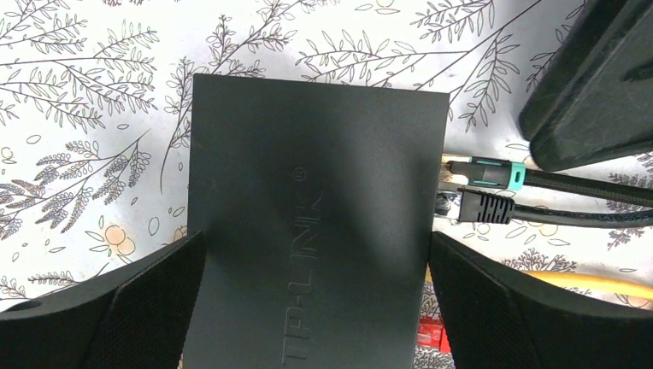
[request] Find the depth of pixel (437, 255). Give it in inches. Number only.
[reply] 5
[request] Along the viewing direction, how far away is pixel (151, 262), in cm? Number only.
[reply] 10
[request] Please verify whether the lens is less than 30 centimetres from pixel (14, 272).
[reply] yes
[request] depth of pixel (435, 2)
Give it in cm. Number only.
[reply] 16
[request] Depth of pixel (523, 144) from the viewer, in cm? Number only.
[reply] 16
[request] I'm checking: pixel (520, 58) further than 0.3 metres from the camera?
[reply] no
